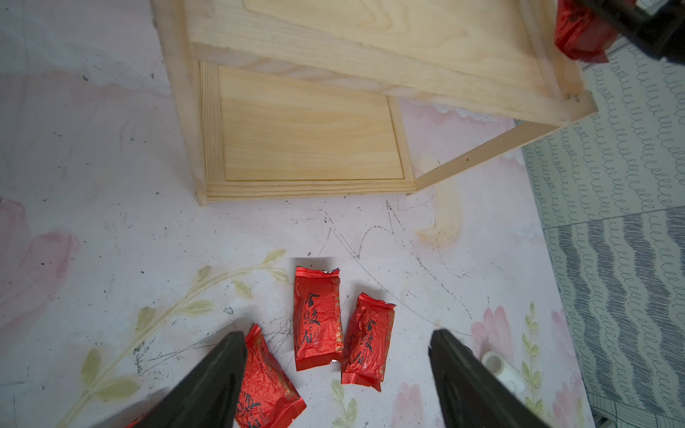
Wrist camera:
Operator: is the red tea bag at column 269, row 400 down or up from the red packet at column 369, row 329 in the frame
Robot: down
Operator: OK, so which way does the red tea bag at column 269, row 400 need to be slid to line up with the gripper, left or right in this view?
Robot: right
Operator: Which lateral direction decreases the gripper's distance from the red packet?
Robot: right
